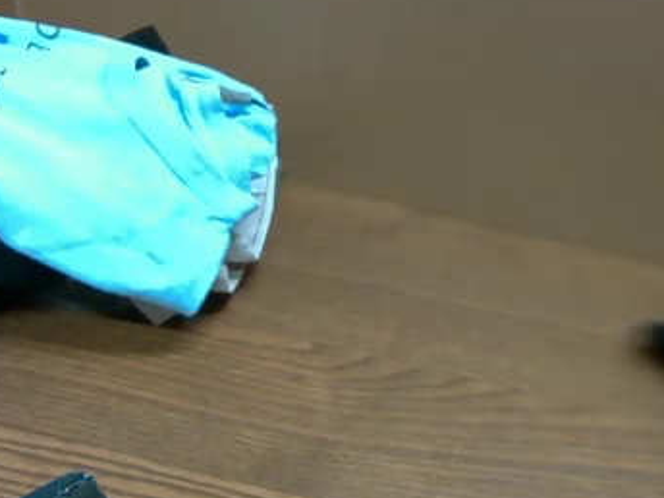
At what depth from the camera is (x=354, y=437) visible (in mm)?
334

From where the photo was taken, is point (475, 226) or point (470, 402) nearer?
point (470, 402)

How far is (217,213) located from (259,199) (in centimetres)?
3.6

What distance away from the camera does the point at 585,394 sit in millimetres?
389

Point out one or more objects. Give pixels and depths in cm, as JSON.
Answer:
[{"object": "brown wall", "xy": [599, 74], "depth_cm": 52.1}]

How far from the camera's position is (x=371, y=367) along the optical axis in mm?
389

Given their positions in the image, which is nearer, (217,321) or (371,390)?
(371,390)

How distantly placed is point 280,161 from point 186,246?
0.914ft

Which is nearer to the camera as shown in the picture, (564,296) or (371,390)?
(371,390)

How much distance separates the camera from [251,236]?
448mm

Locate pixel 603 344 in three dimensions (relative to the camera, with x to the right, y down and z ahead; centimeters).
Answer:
(20.2, 7.1, 44.4)

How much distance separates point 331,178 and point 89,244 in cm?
31.3

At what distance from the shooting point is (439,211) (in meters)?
0.613

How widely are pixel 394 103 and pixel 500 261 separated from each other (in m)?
0.172

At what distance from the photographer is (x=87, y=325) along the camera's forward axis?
1.294 feet

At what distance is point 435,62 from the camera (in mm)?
549

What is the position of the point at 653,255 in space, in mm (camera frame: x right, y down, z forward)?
(315, 6, 583)

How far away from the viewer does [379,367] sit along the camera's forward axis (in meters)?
0.390
